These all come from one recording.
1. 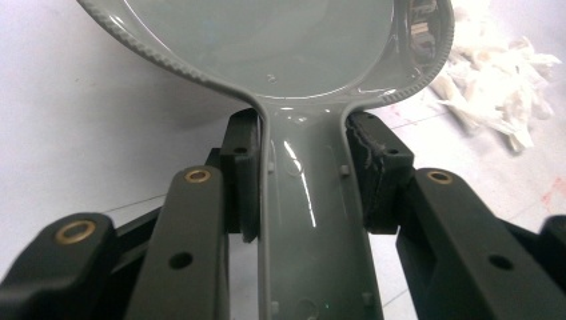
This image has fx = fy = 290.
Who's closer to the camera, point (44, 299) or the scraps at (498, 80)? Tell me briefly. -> That would be point (44, 299).
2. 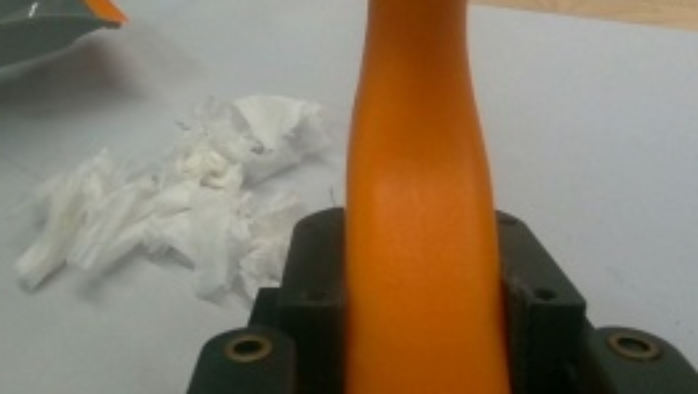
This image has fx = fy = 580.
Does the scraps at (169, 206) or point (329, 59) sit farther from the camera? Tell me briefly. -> Point (329, 59), it's more distant.
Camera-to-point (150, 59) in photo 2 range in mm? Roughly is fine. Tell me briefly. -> Around 470 millimetres.
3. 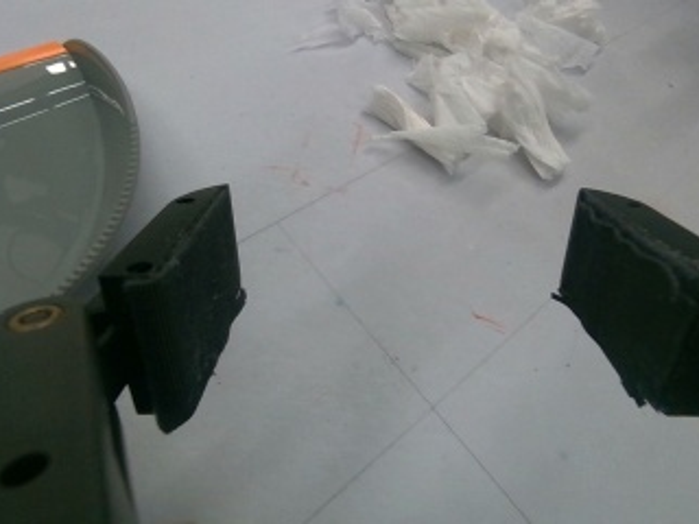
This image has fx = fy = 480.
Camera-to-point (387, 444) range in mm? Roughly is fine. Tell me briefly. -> About 152 millimetres from the camera.
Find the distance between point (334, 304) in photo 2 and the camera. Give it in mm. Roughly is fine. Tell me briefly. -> About 76 millimetres.
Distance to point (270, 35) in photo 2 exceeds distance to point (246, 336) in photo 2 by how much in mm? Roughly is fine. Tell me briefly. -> Point (270, 35) in photo 2 is 394 millimetres farther back.
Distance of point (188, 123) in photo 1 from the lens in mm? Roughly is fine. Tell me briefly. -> About 159 millimetres from the camera.
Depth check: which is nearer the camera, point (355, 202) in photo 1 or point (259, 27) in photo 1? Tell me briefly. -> It looks like point (355, 202) in photo 1 is nearer.
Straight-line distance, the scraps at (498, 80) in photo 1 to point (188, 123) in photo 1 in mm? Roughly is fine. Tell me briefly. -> Around 253 millimetres.
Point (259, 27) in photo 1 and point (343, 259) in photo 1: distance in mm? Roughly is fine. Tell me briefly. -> That's roughly 108 millimetres.
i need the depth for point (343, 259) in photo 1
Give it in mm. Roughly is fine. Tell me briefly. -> Roughly 80 millimetres.
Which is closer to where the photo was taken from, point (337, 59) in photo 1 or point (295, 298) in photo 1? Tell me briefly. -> Point (295, 298) in photo 1 is closest.
